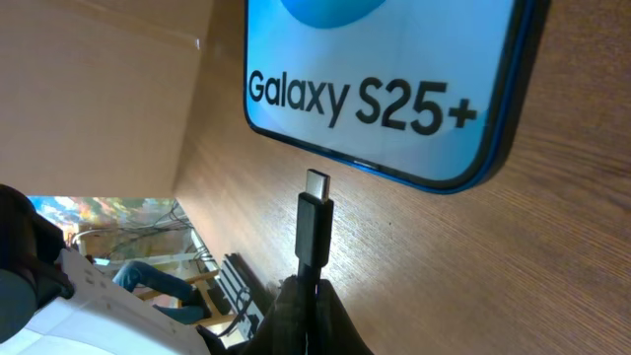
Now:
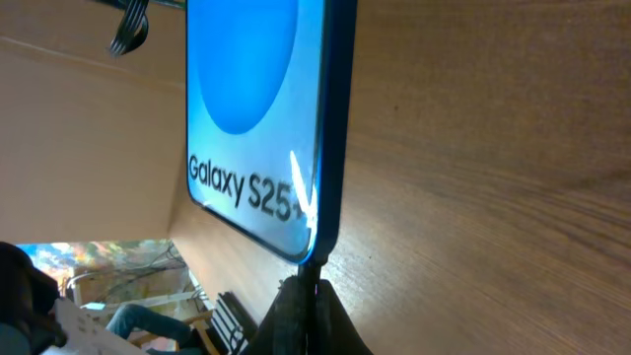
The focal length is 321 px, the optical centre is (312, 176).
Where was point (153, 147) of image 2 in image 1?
[159, 103]
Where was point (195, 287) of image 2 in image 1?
[197, 249]
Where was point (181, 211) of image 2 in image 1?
[187, 171]
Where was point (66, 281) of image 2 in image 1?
[71, 236]
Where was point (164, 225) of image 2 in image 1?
[168, 184]
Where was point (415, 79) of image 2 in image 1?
hidden
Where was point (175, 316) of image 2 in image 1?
[177, 275]
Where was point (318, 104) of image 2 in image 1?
moved
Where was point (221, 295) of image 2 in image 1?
[227, 256]
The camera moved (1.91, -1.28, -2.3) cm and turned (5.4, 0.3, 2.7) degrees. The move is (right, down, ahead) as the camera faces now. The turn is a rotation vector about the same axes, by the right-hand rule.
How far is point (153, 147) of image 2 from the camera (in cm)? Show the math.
Match in image 1: (159, 103)
Lens distortion: small
Without the rotation = (159, 103) rotated by (-5.4, -0.3, -2.7) degrees = (157, 141)
Parallax in y = 141 − 147 = -6 px, too small to triangulate
Depth by eye ≈ 74.8 cm
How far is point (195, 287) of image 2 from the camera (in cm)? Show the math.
Match in image 1: (197, 249)
Lens distortion: small
Without the rotation = (197, 249) rotated by (-5.4, -0.3, -2.7) degrees = (196, 287)
Parallax in x = 196 − 195 = 1 px, too small to triangulate
Depth by eye ≈ 240.3 cm
